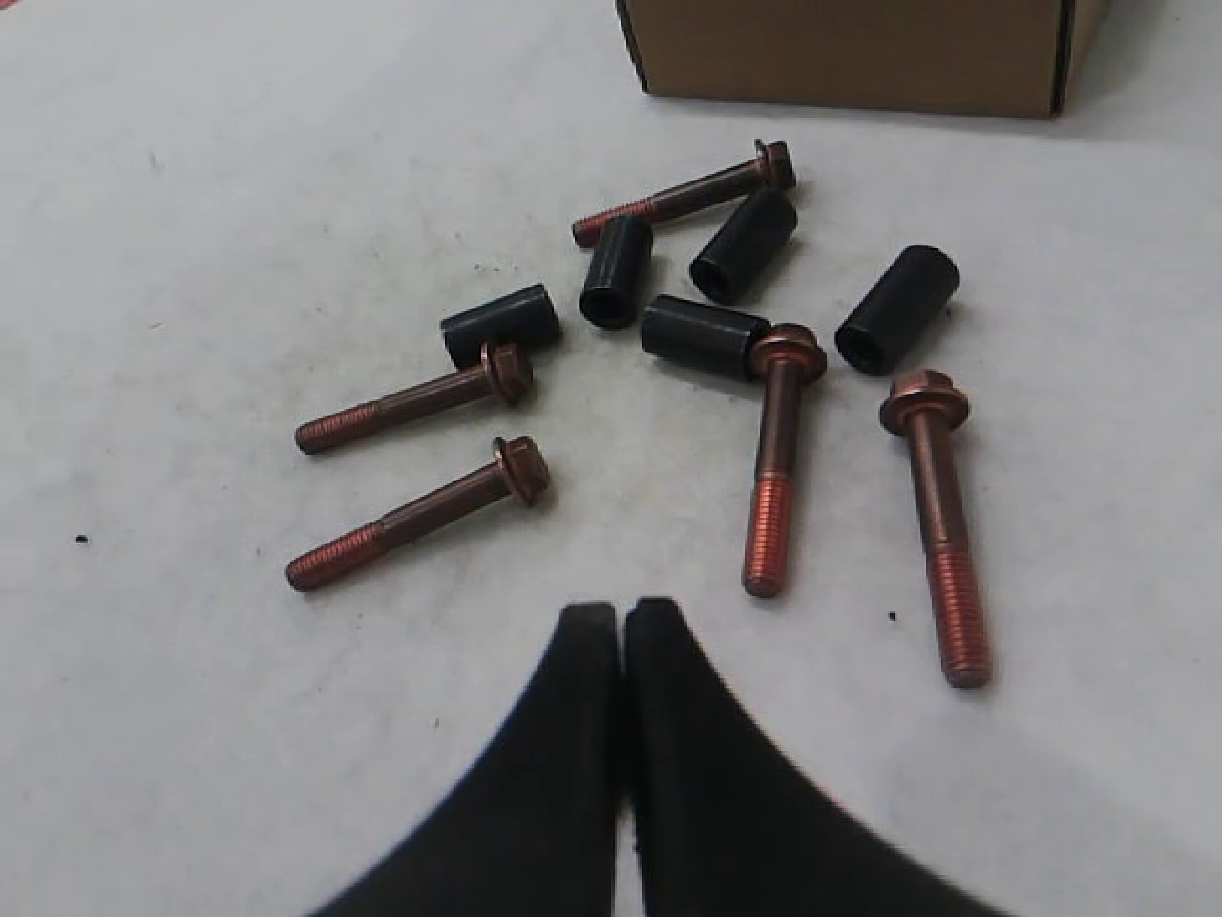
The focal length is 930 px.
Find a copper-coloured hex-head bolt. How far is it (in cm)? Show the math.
Location: (923, 409)
Edge pixels: (921, 371), (949, 683)
Size in the image = √((949 - 921)² + (683 - 371)²) = 313 px
True size ≈ 7.1 cm
Distance = focal length · true size / size in the image = 930 · 7.1 / 313 = 21.1 cm
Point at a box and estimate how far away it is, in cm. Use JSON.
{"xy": [923, 56], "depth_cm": 30.1}
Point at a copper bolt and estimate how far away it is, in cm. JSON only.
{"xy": [787, 358], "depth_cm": 24.4}
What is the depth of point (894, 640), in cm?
20.2
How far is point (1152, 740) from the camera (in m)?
0.177
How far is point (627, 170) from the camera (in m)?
0.336
